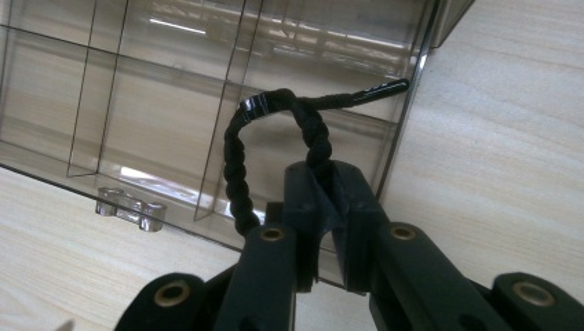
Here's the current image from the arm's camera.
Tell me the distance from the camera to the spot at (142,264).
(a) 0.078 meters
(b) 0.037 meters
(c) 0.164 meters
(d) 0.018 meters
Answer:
c
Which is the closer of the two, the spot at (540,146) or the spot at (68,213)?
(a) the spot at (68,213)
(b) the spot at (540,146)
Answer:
b
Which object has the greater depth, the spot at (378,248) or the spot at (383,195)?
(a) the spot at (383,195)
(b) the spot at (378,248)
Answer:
a
